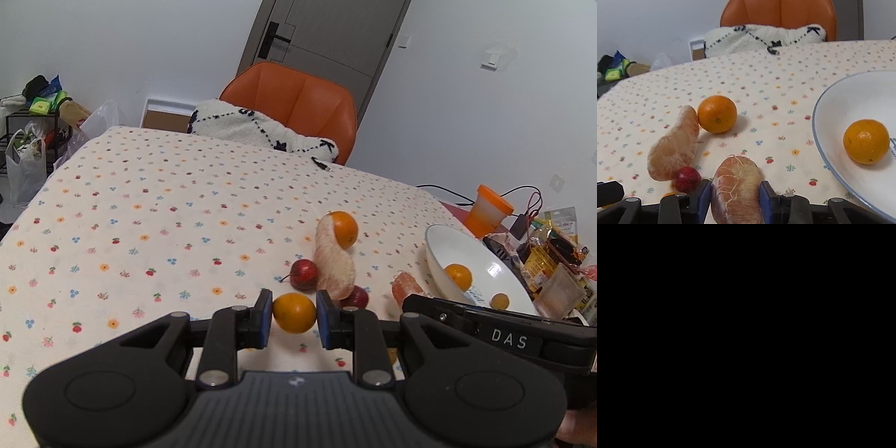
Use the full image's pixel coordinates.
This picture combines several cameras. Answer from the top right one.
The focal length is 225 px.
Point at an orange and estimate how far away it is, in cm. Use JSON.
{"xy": [717, 114], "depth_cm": 23.1}
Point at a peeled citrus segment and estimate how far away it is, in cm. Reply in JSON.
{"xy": [737, 197], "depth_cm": 12.2}
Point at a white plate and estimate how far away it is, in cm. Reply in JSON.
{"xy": [820, 119], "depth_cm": 18.0}
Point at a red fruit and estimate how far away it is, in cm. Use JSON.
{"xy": [687, 179], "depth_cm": 18.0}
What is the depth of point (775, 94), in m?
0.296
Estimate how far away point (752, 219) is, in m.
0.119
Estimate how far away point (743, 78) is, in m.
0.361
